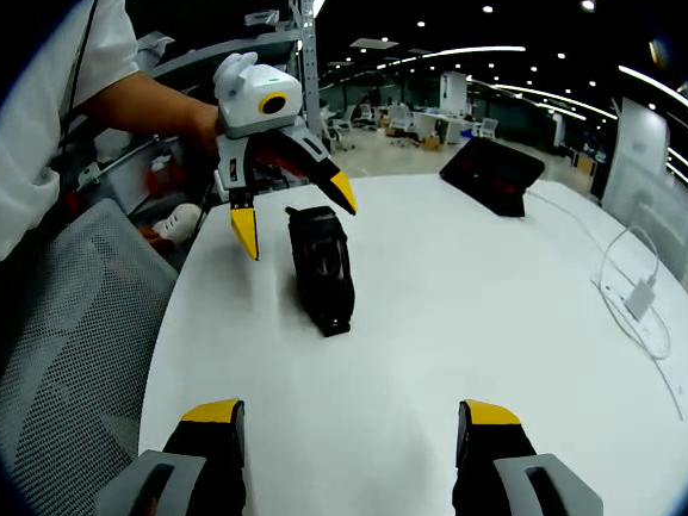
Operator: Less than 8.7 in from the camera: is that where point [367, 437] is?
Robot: Yes.
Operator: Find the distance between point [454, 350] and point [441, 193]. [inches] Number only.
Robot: 14.1
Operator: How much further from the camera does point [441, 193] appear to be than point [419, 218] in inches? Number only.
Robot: 3.5
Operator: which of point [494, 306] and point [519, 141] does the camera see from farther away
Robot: point [519, 141]
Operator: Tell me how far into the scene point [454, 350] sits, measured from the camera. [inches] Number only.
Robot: 7.4
